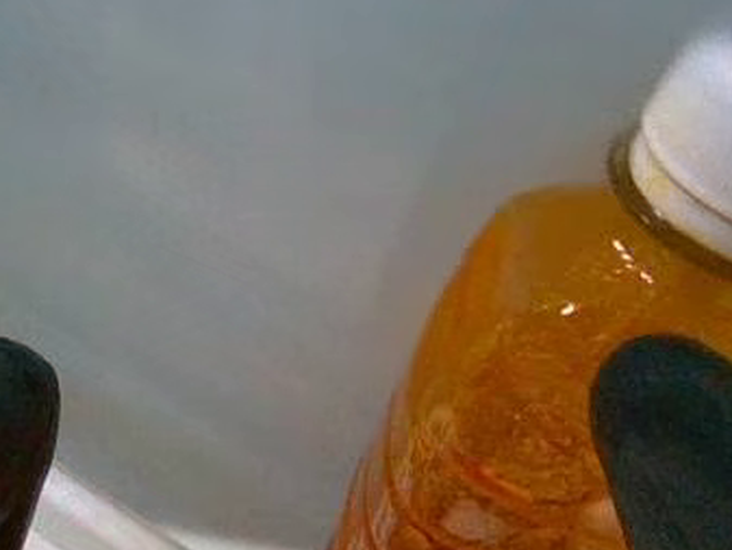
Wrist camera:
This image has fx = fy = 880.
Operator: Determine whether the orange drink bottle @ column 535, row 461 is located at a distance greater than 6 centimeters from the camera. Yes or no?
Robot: Yes
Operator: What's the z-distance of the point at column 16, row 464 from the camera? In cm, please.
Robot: 8.0 centimeters
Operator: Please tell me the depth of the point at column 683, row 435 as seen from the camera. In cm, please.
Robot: 8.6 centimeters
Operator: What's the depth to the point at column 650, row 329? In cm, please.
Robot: 10.8 centimeters
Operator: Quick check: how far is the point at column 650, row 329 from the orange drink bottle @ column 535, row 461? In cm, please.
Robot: 2.6 centimeters
